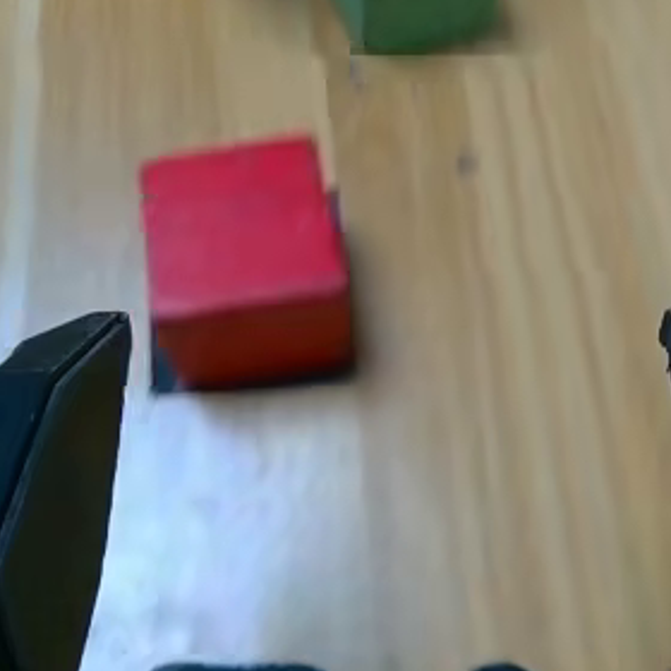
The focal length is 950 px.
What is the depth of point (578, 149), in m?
0.249
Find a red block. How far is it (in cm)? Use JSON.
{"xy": [245, 248], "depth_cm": 19.6}
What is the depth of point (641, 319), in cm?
22.6
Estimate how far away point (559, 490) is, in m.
0.208
